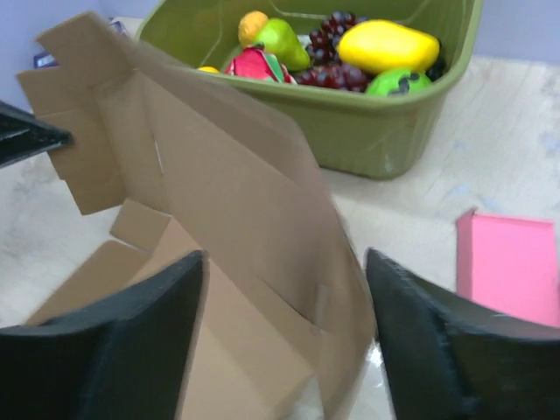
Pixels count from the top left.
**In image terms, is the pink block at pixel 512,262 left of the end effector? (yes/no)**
no

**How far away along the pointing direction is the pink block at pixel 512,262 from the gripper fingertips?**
106 millimetres

